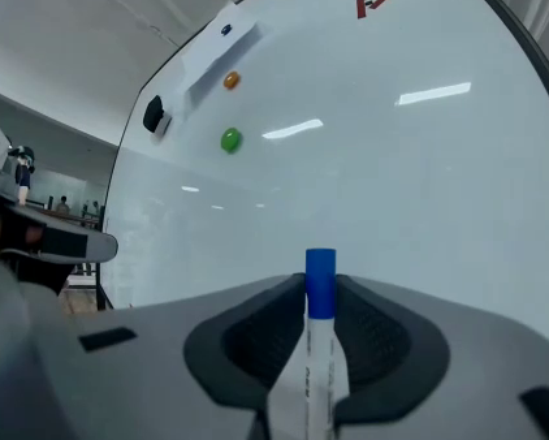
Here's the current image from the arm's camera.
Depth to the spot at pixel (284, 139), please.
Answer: About 7.5 in
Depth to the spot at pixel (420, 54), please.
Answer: About 4.1 in
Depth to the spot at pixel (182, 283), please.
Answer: About 11.0 in
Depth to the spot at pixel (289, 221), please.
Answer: About 7.0 in
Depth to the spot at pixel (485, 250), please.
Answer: About 3.3 in
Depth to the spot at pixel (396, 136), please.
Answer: About 4.9 in
